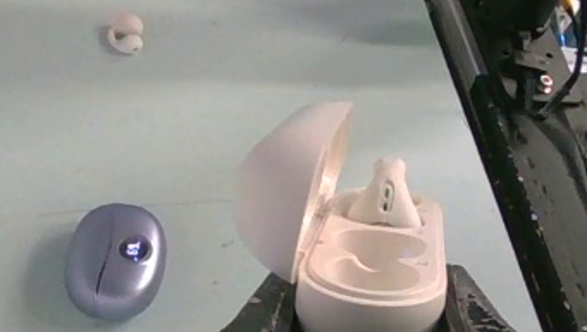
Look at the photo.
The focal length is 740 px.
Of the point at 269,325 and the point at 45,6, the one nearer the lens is the point at 269,325.
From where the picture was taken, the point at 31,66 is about 485 mm away.
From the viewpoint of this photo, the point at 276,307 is 119 mm away.
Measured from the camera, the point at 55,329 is 384 mm away.
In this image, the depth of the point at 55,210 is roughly 425 mm.
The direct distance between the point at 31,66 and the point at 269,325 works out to 416 mm.
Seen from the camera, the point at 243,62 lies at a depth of 524 mm.
